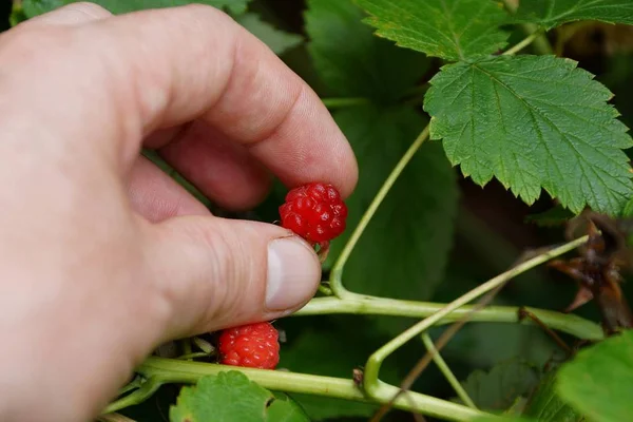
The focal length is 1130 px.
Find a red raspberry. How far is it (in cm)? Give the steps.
Location: (314, 212)
Opposite edges: (282, 205), (344, 221)
Apparent span = sqrt((344 - 282)^2 + (221 - 205)^2) = 64 px
Real span ≈ 1.4 cm
Depth = focal length * real span / apparent span = 1130 * 1.4 / 64 = 24.7 cm
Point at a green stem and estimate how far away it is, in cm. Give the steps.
Location: (456, 315)
Opposite edges: (300, 309), (601, 328)
Apparent span = sqrt((601 - 300)^2 + (328 - 309)^2) = 302 px
Real span ≈ 6.9 cm
Depth = focal length * real span / apparent span = 1130 * 6.9 / 302 = 25.8 cm
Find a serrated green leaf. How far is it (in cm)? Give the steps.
Location: (402, 207)
Opposite edges: (389, 110), (406, 298)
Apparent span = sqrt((406 - 389)^2 + (298 - 110)^2) = 189 px
Real span ≈ 5.5 cm
Depth = focal length * real span / apparent span = 1130 * 5.5 / 189 = 32.9 cm
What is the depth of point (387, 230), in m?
0.329
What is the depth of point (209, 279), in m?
0.218
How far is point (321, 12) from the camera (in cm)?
32.1
